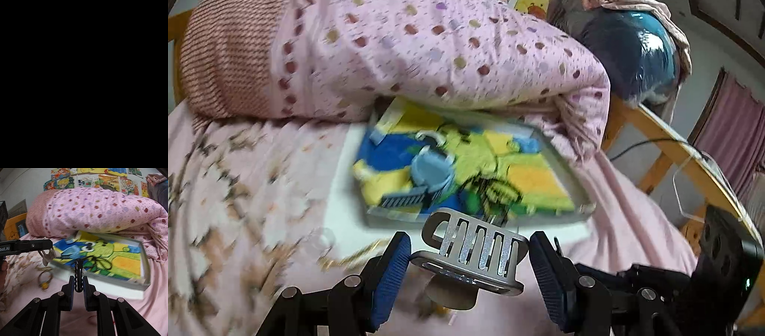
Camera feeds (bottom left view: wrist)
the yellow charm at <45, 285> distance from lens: 0.19 m
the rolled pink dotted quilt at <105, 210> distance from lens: 0.27 m
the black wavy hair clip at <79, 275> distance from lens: 0.12 m
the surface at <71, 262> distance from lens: 0.26 m
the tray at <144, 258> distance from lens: 0.24 m
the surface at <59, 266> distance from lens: 0.26 m
